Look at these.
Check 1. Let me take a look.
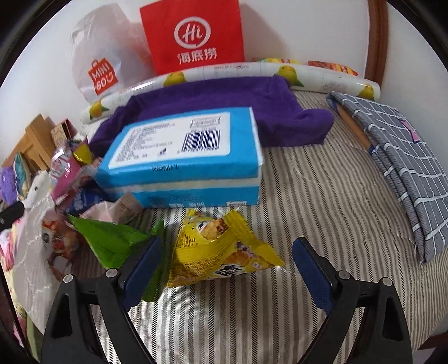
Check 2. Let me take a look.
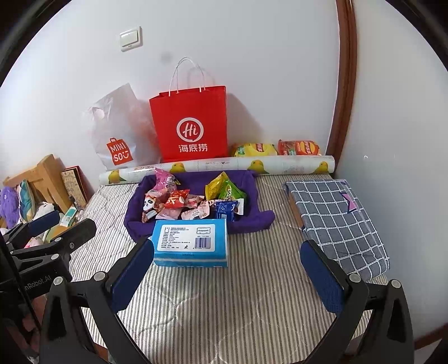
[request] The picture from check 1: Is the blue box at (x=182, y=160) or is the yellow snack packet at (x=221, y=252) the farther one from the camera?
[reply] The blue box.
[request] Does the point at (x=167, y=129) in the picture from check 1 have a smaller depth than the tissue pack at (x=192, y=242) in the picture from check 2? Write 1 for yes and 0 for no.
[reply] 1
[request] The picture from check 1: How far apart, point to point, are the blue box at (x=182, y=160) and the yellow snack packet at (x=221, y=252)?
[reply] 7.3 centimeters.
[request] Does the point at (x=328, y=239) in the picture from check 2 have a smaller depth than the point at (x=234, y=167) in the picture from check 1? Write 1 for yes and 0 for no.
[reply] 0
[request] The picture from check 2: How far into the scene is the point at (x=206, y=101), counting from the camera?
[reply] 44.1 centimeters.
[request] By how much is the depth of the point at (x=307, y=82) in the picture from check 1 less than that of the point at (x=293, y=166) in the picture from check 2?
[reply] 22.9 centimeters.
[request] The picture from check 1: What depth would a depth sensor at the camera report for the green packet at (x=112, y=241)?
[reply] 9.4 centimeters.
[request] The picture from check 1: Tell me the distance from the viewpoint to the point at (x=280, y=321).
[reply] 9.6 centimeters.
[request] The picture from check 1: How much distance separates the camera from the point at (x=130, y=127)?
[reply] 16.9 centimeters.
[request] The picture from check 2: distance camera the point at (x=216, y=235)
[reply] 32.5 centimeters.
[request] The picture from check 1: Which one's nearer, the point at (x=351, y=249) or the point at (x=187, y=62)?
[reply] The point at (x=351, y=249).
